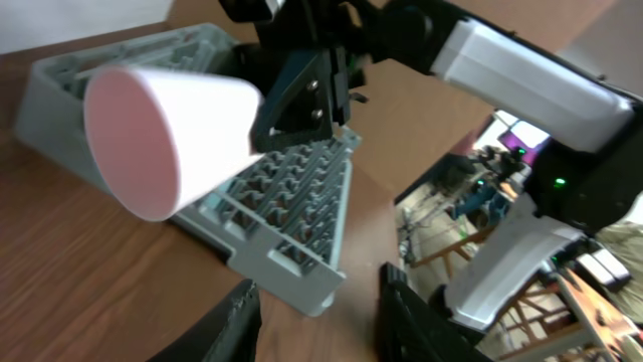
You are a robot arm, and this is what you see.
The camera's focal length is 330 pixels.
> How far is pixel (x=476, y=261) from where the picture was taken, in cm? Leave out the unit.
43.4
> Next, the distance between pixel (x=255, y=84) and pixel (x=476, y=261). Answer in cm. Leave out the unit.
36.1
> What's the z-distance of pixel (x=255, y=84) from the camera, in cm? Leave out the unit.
26.6
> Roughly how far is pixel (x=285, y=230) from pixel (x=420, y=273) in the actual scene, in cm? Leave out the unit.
237.2
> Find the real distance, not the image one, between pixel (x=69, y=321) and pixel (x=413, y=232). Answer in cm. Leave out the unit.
292.9
